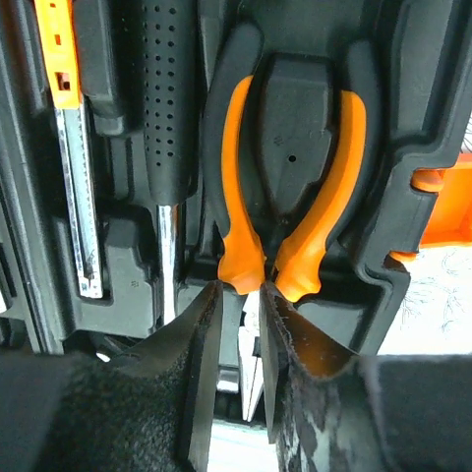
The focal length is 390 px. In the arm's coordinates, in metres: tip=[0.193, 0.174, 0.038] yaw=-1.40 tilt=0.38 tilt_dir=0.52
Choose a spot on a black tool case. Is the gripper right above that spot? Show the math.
Black tool case: at (430, 44)
Going straight down, the gripper lands at: (241, 283)
Error right in the picture ~ 0.054 m
Error up in the picture ~ 0.084 m
Picture right, in the arm's axes = (cos(yaw), sin(yaw)) = (cos(-1.40), sin(-1.40)) = (0.170, -0.985)
Picture up, in the arm's axes = (-sin(yaw), cos(yaw)) = (0.985, 0.170)
Move = error right * picture right + error up * picture up = 0.054 * (0.170, -0.985) + 0.084 * (0.985, 0.170) = (0.092, -0.039) m
Target = tip + move = (0.193, 0.174) + (0.092, -0.039) = (0.285, 0.135) m
Length of the move = sqrt(0.092**2 + (-0.039)**2) = 0.100 m
Lined up (within 0.02 m)? 0.100 >= 0.02, so no
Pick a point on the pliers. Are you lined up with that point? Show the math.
Pliers: at (303, 250)
Going straight down, the gripper lands at: (241, 283)
Error right in the picture ~ 0.024 m
Error up in the picture ~ 0.014 m
Picture right, in the arm's axes = (cos(yaw), sin(yaw)) = (cos(-1.40), sin(-1.40)) = (0.170, -0.985)
Picture up, in the arm's axes = (-sin(yaw), cos(yaw)) = (0.985, 0.170)
Move = error right * picture right + error up * picture up = 0.024 * (0.170, -0.985) + 0.014 * (0.985, 0.170) = (0.018, -0.021) m
Target = tip + move = (0.193, 0.174) + (0.018, -0.021) = (0.211, 0.153) m
Length of the move = sqrt(0.018**2 + (-0.021)**2) = 0.028 m
Lined up (within 0.02 m)? 0.028 >= 0.02, so no
